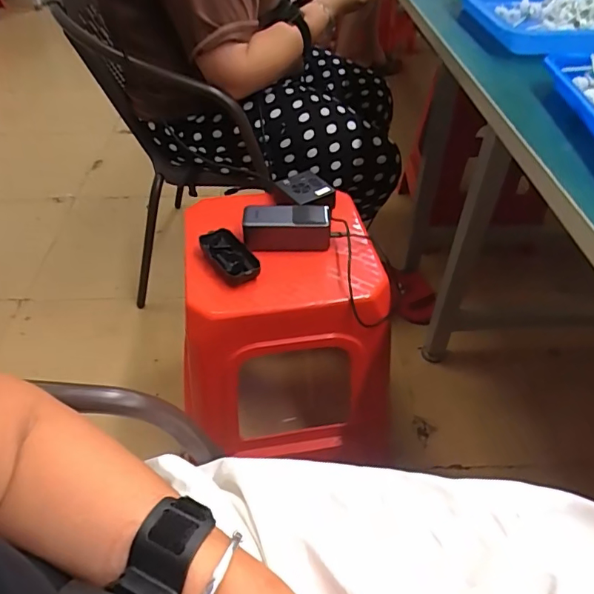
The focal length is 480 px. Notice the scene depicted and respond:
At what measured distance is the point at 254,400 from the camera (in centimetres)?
116.3

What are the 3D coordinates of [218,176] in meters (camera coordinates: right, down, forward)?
(-0.178, -0.272, 1.084)

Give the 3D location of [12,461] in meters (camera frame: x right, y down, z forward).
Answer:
(-0.162, 0.093, 0.276)

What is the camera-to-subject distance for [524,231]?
1.414 m

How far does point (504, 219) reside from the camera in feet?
4.830

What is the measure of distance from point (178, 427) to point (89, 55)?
76.8 cm

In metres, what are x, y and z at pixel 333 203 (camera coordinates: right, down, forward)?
(0.060, -0.153, 0.788)

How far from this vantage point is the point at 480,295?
3.775 ft

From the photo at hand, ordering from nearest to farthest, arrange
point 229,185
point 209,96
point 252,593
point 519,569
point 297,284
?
point 252,593 < point 519,569 < point 297,284 < point 209,96 < point 229,185

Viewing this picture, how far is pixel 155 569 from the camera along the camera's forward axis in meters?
0.260

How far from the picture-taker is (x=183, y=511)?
279 millimetres

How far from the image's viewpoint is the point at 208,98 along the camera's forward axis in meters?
0.914

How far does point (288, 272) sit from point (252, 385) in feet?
1.715

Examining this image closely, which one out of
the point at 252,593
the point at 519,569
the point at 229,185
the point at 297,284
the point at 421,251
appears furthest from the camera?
the point at 421,251

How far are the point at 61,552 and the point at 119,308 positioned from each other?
1153mm

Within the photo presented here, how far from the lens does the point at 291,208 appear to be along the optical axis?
736 mm

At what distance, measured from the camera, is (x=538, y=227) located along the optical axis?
1404 mm

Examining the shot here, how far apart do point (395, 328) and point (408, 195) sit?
2.276 ft

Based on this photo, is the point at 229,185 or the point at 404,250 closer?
the point at 229,185

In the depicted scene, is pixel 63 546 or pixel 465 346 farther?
pixel 465 346

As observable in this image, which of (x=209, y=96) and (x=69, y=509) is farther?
(x=209, y=96)

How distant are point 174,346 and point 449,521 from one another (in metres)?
1.017

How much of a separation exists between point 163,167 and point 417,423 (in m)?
0.827
